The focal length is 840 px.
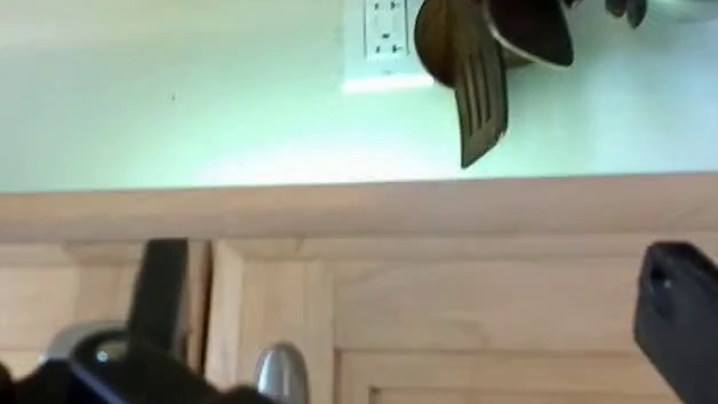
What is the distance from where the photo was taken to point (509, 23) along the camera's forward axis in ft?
1.68

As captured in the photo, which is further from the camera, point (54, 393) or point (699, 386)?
point (699, 386)

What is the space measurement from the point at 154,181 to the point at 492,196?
1.423 ft

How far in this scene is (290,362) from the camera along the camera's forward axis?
0.23 metres

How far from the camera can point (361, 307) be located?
0.24 metres

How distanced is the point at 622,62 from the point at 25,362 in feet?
1.72

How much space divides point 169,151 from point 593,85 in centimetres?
32.8

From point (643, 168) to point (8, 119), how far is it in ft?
1.67

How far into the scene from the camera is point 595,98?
25.25 inches

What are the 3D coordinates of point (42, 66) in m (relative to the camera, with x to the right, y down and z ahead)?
(-0.280, -0.120, 0.717)

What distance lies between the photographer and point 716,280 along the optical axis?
14.7 centimetres

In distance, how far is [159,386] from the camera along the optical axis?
104 mm

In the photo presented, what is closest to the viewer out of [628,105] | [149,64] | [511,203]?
[511,203]

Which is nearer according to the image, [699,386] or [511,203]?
[699,386]

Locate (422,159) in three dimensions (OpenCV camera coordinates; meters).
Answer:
(0.046, -0.031, 0.633)

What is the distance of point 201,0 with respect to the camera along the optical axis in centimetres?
72.6

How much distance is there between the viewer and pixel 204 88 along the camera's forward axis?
685mm

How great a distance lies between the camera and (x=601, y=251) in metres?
0.25

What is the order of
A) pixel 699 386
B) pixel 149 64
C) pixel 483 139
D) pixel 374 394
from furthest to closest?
pixel 149 64
pixel 483 139
pixel 374 394
pixel 699 386

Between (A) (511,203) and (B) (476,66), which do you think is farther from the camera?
(B) (476,66)

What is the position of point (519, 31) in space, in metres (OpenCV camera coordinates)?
(0.094, -0.102, 0.516)

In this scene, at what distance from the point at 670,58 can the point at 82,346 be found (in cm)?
61.1

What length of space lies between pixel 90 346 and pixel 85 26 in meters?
0.68
